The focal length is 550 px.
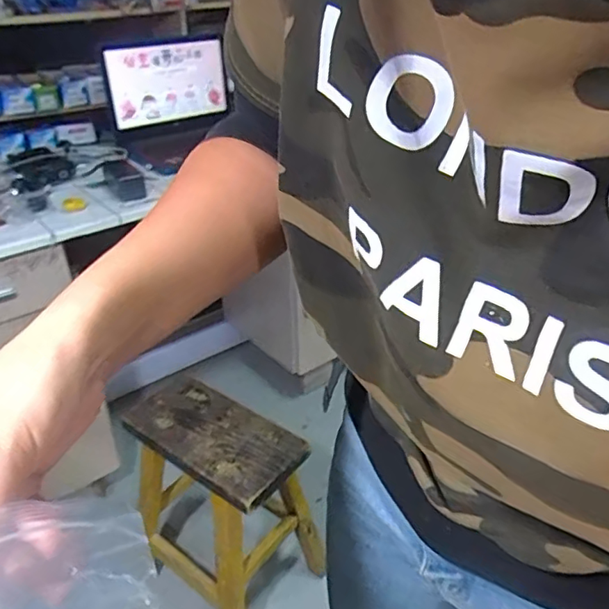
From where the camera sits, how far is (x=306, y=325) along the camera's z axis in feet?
5.438

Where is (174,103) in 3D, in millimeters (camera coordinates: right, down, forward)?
(-338, -525, 1443)

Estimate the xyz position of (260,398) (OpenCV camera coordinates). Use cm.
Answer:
(-12.3, 26.3, 154.7)

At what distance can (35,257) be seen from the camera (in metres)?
0.959

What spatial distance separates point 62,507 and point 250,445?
74.1 centimetres

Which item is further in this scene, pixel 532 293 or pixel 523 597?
pixel 523 597

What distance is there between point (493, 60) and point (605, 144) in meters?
0.041

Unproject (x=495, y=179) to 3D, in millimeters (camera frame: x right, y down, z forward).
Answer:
(64, -42, 186)

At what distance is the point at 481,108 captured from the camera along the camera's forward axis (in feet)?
0.575

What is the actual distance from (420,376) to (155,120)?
1.362 metres

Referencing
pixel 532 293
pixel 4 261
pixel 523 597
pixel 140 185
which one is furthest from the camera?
pixel 140 185

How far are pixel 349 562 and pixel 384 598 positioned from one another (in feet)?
0.152

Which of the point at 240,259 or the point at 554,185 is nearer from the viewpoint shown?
the point at 554,185

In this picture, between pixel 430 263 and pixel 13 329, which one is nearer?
pixel 430 263

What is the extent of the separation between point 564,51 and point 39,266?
0.977 m

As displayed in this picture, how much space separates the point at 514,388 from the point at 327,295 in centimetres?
10.5

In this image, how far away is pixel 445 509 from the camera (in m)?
0.314

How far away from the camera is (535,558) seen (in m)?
0.287

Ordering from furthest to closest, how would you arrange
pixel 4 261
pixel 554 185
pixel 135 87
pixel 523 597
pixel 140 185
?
pixel 135 87 → pixel 140 185 → pixel 4 261 → pixel 523 597 → pixel 554 185

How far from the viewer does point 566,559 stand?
0.278 m

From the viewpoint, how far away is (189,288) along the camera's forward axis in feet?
0.979

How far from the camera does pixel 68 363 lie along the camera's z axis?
0.229 metres

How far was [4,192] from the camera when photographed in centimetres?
110.4
